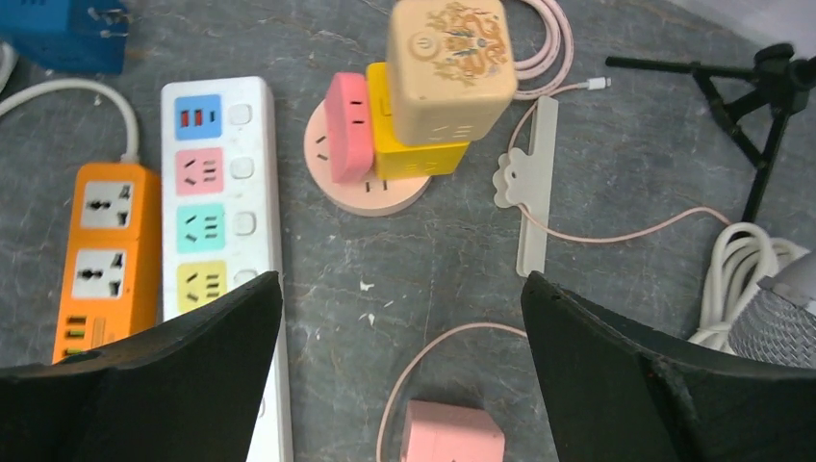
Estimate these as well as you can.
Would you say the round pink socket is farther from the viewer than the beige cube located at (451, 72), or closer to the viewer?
Farther.

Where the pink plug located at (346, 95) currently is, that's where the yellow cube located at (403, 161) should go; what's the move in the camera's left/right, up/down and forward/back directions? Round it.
Left: 3 cm, then up: 4 cm, then back: 1 cm.

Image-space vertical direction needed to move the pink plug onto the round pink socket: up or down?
Down.

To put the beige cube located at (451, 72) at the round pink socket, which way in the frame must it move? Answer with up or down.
Down.

